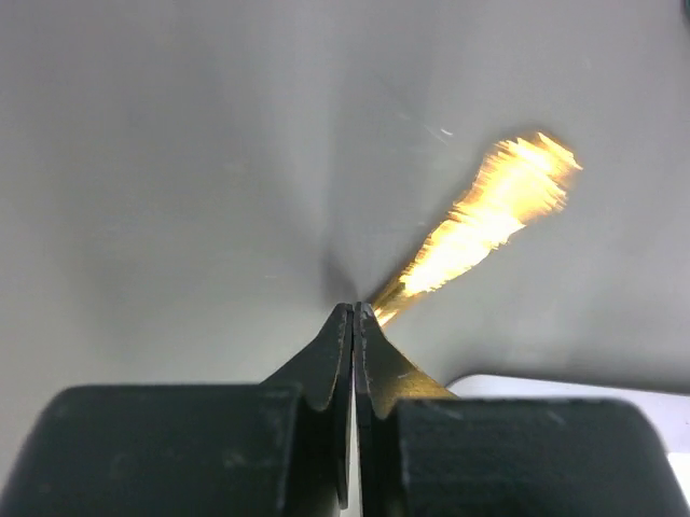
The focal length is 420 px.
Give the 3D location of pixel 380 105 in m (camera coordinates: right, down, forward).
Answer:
(0.009, -0.045, 0.121)

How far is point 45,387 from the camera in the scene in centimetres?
15.3

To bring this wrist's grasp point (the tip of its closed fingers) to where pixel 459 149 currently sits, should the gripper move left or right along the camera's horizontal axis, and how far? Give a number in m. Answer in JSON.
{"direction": "right", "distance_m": 0.033}

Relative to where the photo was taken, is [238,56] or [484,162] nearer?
[238,56]

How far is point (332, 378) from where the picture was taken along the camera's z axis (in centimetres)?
8.2

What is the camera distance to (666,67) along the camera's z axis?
0.128m

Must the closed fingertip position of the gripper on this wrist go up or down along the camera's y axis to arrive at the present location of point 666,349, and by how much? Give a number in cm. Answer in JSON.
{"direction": "down", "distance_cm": 2.3}

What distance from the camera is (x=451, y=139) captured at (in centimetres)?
13.0

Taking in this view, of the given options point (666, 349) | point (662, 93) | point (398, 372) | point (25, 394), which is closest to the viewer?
point (398, 372)

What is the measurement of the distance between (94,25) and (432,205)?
4.15 inches

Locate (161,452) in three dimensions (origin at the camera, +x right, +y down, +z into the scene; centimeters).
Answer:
(-1.4, 1.4, 3.1)

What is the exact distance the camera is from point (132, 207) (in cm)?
12.5

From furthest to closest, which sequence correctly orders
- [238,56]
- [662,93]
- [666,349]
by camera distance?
[666,349] > [662,93] > [238,56]

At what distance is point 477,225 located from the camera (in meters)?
0.147

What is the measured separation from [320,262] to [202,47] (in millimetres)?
72

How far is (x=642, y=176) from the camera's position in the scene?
5.76 inches

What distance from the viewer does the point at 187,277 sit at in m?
0.139

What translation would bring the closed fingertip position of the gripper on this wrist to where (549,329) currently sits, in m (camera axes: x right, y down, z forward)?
(0.083, 0.010, 0.027)

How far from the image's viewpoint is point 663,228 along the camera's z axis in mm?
159

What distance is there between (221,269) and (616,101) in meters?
0.137

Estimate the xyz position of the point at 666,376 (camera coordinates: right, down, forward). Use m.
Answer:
(0.154, 0.057, 0.203)

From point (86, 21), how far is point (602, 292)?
0.638 feet

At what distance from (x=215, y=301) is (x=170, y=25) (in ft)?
0.275

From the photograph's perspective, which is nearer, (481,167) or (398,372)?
(398,372)

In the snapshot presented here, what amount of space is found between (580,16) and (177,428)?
141 mm

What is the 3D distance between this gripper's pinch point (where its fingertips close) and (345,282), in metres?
0.011

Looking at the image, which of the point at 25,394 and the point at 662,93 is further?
the point at 25,394
